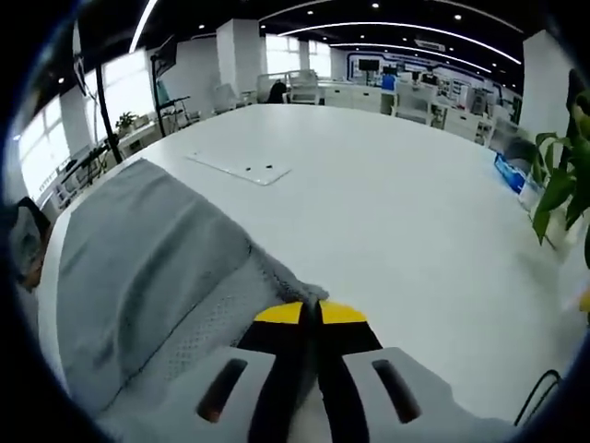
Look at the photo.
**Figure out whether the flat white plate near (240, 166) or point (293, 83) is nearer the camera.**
flat white plate near (240, 166)

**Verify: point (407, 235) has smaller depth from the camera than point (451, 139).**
yes

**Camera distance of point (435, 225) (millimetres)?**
184

